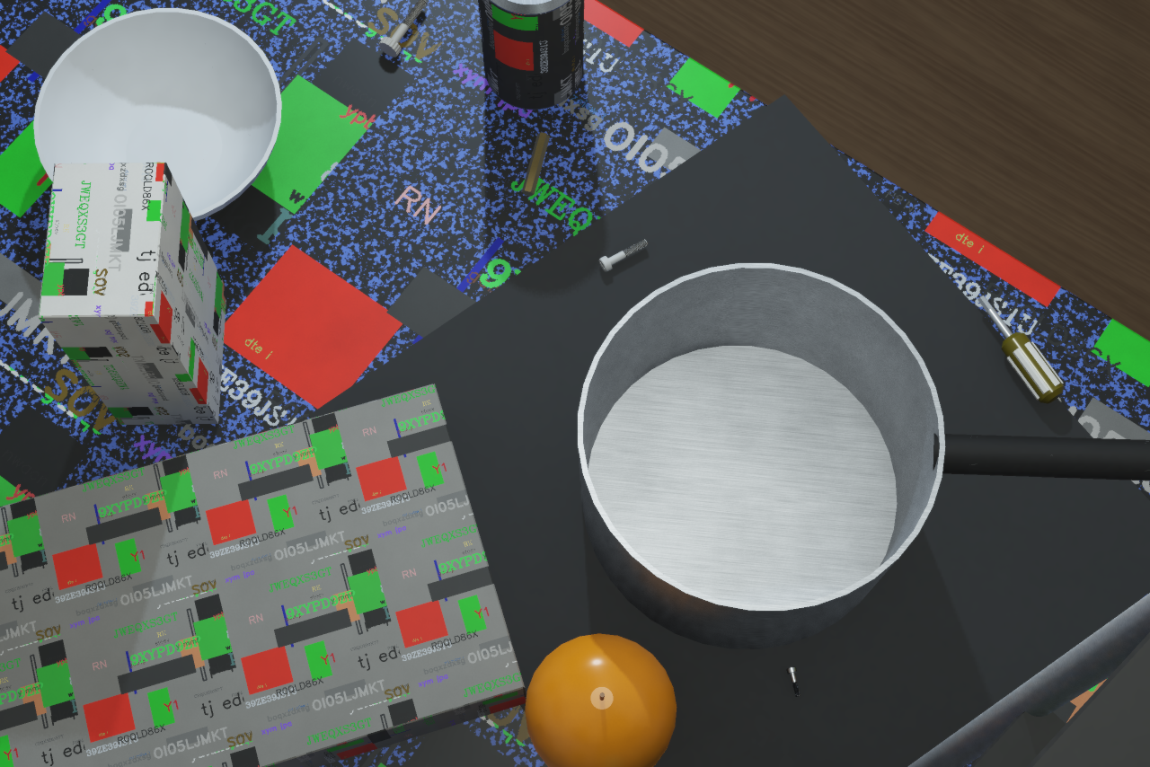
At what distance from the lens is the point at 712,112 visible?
1.116 metres

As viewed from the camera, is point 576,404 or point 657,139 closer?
point 576,404

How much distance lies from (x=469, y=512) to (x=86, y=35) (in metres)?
0.405

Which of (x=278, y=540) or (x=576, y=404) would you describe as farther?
(x=576, y=404)

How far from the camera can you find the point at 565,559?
3.304ft

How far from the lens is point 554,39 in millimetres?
1037

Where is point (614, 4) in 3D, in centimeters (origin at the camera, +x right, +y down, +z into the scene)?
(4.6, -44.6, 197.6)

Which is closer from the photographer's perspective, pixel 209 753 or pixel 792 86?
pixel 209 753

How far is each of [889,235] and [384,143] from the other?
1.095ft

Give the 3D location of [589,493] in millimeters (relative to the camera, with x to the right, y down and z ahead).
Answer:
(8, 59, 904)

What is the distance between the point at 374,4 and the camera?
1144mm

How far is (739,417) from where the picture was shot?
3.395 ft

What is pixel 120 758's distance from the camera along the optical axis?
916 millimetres

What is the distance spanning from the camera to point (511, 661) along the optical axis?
0.935m

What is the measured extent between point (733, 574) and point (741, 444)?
0.269 feet

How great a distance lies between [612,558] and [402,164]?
31.7 cm

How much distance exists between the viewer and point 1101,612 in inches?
39.25
